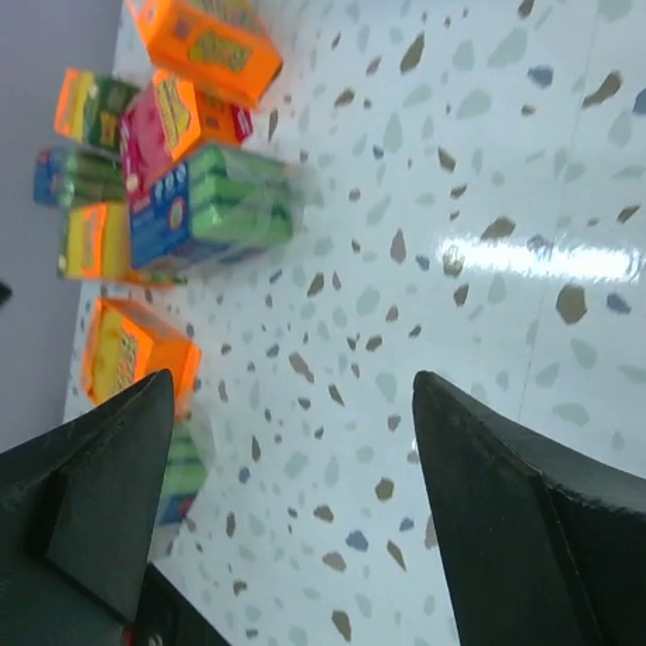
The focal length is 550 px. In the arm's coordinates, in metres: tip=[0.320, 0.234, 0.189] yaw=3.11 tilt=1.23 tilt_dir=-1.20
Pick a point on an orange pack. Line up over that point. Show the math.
Orange pack: at (132, 344)
Going straight down, the gripper lands at: (562, 398)
Error right in the image ≈ -0.362 m
Error up in the image ≈ 0.056 m
Image right, in the arm's axes = (cos(yaw), sin(yaw)) = (cos(3.11), sin(3.11)) = (-1.000, 0.032)
Image up, in the arm's axes = (-sin(yaw), cos(yaw)) = (-0.032, -1.000)
Move = error right · image right + error up · image up = -0.362 · (-1.000, 0.032) + 0.056 · (-0.032, -1.000) = (0.360, -0.068) m
Goal = tip + move = (0.320, 0.234) + (0.360, -0.068) = (0.680, 0.166) m
Length of the move = √(0.360² + (-0.068)²) = 0.366 m
Already lined up (within 0.02 m)? 0.366 ≥ 0.02, so no
